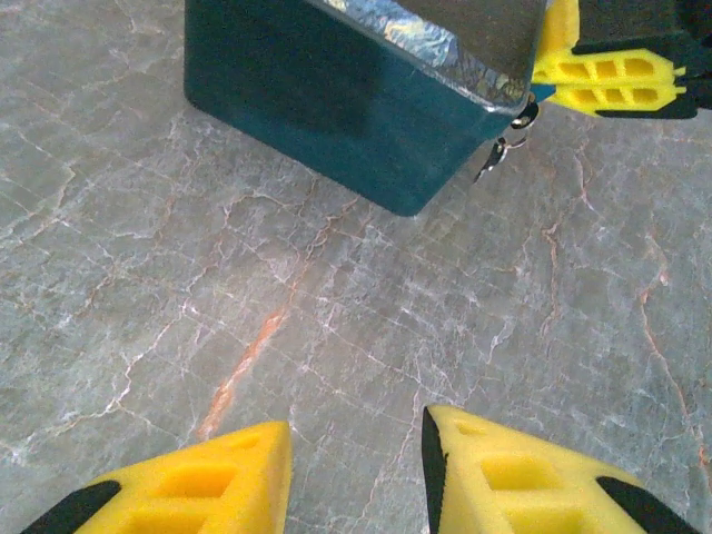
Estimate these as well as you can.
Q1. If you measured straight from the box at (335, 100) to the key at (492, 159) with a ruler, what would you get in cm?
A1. 10.6 cm.

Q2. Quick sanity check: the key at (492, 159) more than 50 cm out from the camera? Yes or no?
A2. No.

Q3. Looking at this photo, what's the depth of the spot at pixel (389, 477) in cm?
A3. 15.6 cm.

